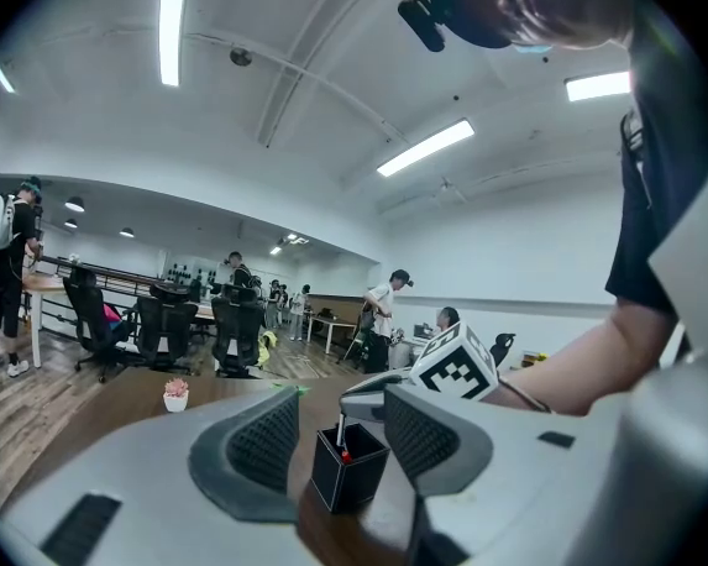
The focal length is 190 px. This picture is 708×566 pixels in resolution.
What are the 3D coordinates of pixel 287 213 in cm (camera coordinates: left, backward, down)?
(102.6, -271.2, -110.1)

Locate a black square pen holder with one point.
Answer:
[349,467]

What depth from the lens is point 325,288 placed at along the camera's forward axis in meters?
5.32

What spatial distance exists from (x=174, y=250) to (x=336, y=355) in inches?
190.98

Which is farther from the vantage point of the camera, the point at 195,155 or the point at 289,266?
the point at 289,266

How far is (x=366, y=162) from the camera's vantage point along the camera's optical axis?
9.183ft

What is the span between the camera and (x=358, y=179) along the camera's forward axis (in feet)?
9.66

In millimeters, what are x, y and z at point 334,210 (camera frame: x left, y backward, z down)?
(340, -3189, -1288)

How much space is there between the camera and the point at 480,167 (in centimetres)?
222.1

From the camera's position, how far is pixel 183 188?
71.43 inches

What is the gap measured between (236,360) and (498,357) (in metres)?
2.49

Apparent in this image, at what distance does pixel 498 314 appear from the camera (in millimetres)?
2186

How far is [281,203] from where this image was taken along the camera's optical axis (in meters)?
2.66

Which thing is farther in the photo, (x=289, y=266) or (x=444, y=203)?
(x=289, y=266)

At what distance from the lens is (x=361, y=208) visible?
11.559 feet

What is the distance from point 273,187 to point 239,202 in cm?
59.3

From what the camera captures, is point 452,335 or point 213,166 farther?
point 213,166

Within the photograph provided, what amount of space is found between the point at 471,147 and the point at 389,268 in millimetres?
2451
